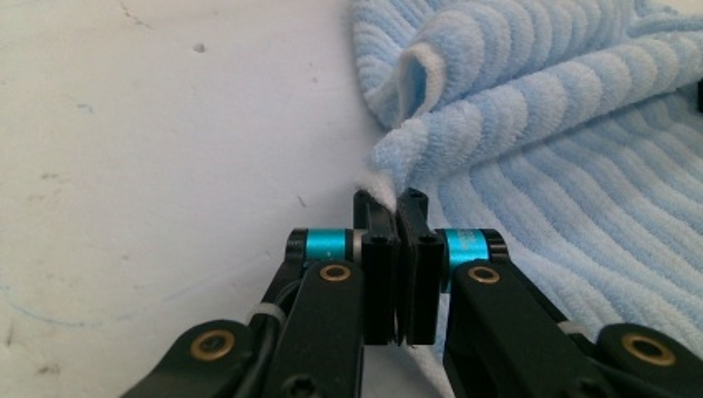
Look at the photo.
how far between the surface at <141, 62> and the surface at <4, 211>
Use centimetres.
8.5

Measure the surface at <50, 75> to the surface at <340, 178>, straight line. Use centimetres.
13.2

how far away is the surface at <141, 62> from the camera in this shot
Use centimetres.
16.6

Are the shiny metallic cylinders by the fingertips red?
No, they're teal blue.

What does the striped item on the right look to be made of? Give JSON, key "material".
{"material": "soft, fuzzy fabric"}

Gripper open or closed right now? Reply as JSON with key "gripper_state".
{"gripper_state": "closed"}

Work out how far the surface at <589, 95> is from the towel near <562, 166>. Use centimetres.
3.2

